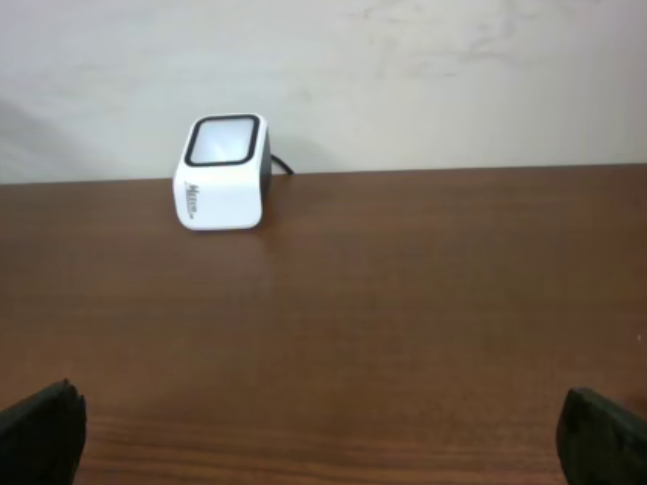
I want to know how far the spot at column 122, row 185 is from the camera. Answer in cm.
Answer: 64.7
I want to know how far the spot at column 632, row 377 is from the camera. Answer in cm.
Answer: 31.4
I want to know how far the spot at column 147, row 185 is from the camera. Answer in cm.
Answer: 64.1
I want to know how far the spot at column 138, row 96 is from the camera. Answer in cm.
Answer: 60.7
